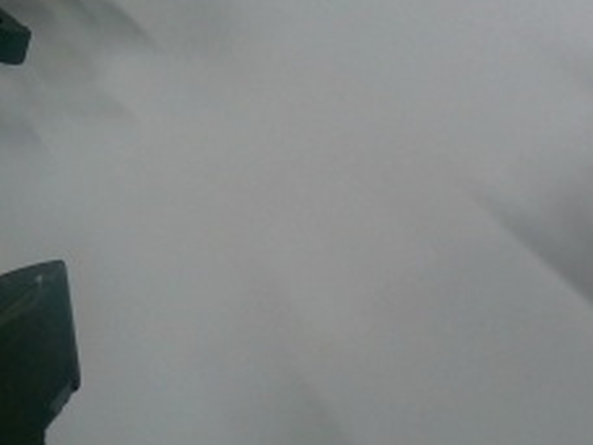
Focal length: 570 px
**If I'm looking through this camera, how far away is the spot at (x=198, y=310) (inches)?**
Depth: 8.3 in.

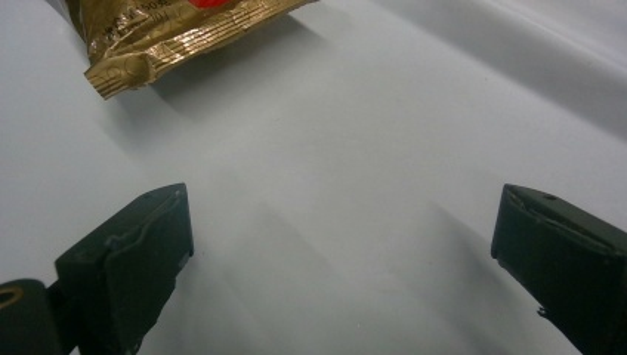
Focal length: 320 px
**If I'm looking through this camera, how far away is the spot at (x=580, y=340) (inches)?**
Depth: 2.5 in.

